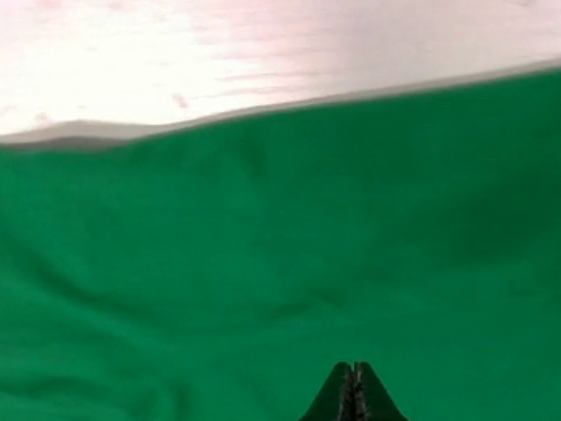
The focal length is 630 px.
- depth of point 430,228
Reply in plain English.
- The camera sees point 430,228 at a depth of 172 millimeters.
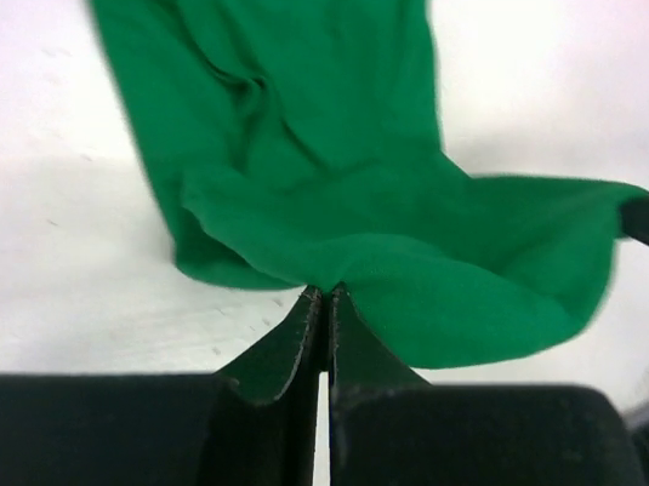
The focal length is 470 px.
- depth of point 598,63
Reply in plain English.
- The camera sees point 598,63 at a depth of 450 millimeters.
